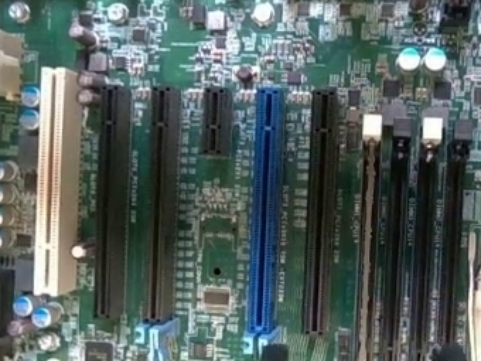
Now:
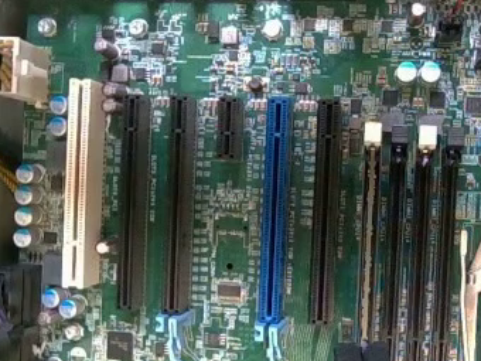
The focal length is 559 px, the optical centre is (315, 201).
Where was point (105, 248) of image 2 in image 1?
[81, 252]
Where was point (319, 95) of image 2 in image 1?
[313, 85]
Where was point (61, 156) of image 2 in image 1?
[33, 152]
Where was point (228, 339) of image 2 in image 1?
[215, 350]
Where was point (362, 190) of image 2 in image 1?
[361, 189]
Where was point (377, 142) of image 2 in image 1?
[376, 136]
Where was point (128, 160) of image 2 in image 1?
[106, 156]
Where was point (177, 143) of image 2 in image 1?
[159, 138]
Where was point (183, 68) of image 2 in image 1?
[166, 57]
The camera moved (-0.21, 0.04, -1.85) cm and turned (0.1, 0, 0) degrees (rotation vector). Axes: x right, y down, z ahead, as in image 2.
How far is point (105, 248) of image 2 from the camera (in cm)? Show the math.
Match in image 1: (81, 252)
Lens distortion: small
Corrected for the turn = (81, 252) rotated by (-0.1, 0, 0) degrees = (81, 253)
Shift in x = 81 - 105 = -24 px
Pixels from centre = 81 - 315 = -234 px
Depth = (focal length * move right - pixels from centre * move ahead) / shift = (559 * (-0.21) - (-234) * (-1.85)) / (-24) = (-117.39 - 432.9) / (-24) = -550.29 / (-24) = 22.9 cm
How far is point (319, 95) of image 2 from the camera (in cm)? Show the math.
Match in image 1: (313, 85)
Lens distortion: small
Corrected for the turn = (313, 85) rotated by (-0.1, 0, 0) degrees = (313, 86)
Shift in y = 86 - 95 = -9 px, too small to triangulate
Depth by eye ~ 22.8 cm
